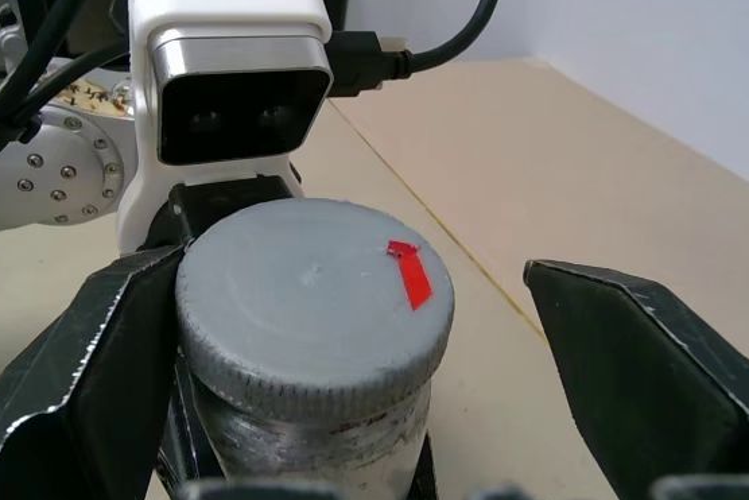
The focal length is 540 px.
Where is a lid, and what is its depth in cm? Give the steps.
Position in the image: (311, 294)
Edges: (178, 309), (453, 309)
Size in the image = 453 − 178 = 275 px
Actual size ≈ 4.3 cm
Distance = focal length × actual size / size in the image = 540 × 4.3 / 275 = 8.4 cm
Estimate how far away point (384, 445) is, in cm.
8.5
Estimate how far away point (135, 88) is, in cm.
13.1
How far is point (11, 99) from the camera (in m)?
0.14
